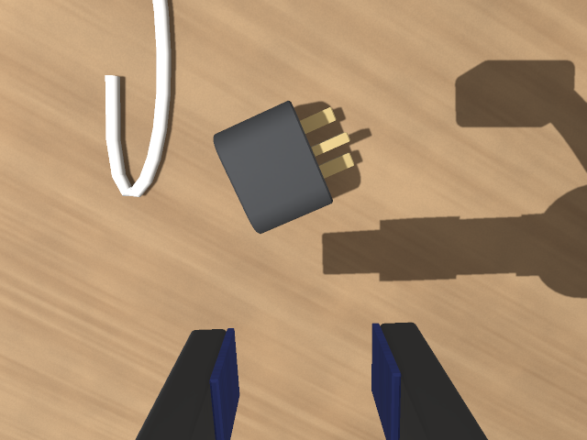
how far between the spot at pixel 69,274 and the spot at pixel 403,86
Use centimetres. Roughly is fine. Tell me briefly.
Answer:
Approximately 20 centimetres.
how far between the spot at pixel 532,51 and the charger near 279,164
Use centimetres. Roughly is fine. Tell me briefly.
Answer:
Approximately 13 centimetres.
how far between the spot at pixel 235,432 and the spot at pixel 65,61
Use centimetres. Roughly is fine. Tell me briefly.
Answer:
Approximately 22 centimetres.
